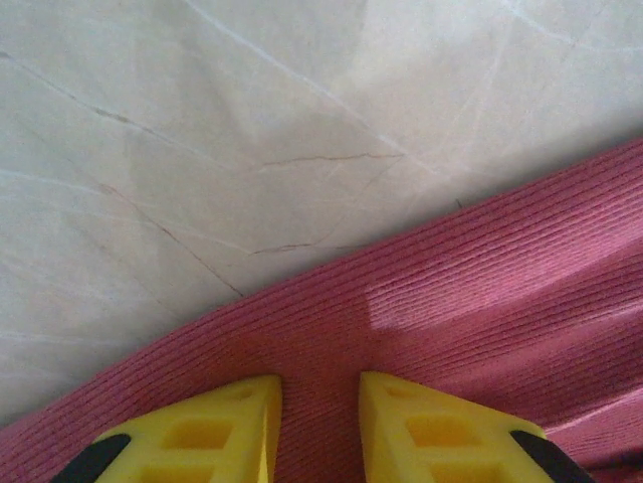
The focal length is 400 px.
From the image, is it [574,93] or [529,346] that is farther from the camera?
[529,346]

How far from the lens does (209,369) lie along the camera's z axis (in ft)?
0.26

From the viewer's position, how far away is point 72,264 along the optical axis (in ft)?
0.24

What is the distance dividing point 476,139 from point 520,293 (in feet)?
0.11

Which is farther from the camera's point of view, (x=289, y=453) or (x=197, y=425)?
(x=289, y=453)

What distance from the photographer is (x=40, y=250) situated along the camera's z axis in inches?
2.74

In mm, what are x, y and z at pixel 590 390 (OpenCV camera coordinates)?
(69, 37, 98)

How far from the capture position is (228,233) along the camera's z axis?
0.07 metres

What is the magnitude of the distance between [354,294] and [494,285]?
29 millimetres

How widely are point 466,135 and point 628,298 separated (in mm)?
54

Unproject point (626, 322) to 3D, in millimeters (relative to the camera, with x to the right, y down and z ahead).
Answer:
(72, 18, 90)

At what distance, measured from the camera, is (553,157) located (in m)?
0.07

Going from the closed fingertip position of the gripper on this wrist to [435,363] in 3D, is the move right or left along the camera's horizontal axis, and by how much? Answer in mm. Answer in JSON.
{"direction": "right", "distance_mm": 26}

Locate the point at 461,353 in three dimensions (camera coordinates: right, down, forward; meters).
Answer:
(0.033, 0.025, 0.088)

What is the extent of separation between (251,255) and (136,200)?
0.02 m

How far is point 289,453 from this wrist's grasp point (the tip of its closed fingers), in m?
0.02

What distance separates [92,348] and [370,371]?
5.9 cm

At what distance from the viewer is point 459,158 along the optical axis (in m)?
0.07

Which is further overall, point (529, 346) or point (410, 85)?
point (529, 346)

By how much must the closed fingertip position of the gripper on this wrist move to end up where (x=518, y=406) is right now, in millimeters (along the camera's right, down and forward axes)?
(51, 7, 7)

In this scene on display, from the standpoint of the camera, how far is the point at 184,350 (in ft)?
0.26

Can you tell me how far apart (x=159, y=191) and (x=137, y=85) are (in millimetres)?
17

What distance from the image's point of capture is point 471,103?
0.216 ft

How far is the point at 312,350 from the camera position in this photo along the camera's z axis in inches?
3.24
